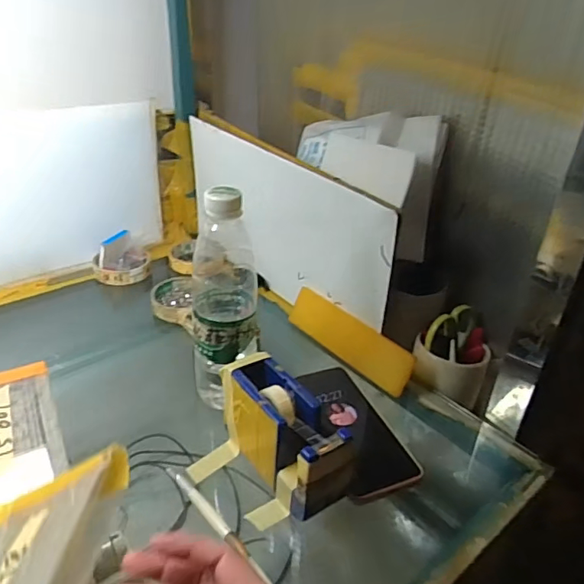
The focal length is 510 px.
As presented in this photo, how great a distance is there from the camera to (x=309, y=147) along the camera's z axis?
72.4 centimetres

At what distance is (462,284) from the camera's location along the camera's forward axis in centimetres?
62.5

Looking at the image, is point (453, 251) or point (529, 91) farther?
point (453, 251)

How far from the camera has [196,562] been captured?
0.964ft

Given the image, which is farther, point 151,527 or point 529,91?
point 151,527

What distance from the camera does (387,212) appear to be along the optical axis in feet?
1.715

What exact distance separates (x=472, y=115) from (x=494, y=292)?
0.201 metres

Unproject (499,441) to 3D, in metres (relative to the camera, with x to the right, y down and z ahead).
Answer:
(0.214, 0.154, 0.527)

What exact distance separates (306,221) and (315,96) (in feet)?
0.875

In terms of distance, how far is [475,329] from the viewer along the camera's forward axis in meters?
0.613

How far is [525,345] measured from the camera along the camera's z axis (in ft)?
1.585

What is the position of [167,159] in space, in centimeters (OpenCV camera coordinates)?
(-20.8, -22.1, 85.3)

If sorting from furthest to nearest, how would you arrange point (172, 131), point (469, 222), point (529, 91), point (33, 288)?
1. point (172, 131)
2. point (33, 288)
3. point (469, 222)
4. point (529, 91)

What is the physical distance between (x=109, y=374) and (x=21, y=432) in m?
0.397

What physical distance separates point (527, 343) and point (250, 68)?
71.5 cm

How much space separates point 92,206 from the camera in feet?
2.756

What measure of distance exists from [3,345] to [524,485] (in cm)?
75.1

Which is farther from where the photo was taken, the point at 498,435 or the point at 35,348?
the point at 35,348

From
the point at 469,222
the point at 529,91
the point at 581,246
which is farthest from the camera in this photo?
the point at 469,222

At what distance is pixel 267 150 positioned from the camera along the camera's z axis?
2.215 feet

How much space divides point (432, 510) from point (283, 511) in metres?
0.284

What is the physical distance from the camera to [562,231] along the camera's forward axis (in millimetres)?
421

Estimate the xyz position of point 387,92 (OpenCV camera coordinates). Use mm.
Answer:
(128, -267, 683)
